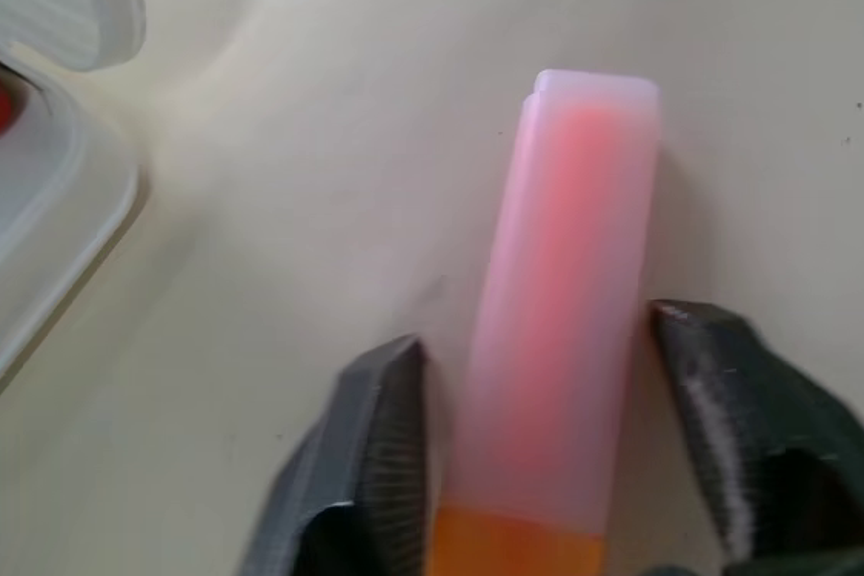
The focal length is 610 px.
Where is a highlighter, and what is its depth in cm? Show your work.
Pixel: (569, 252)
Edges: (473, 333), (628, 359)
Apparent span = √((628 - 473)² + (359 - 333)²) = 157 px
Physical span ≈ 2.4 cm
Distance from the camera = focal length · physical span / apparent span = 610 · 2.4 / 157 = 9.3 cm
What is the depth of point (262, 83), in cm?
12.3
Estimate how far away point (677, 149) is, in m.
0.108
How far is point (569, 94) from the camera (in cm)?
10.6
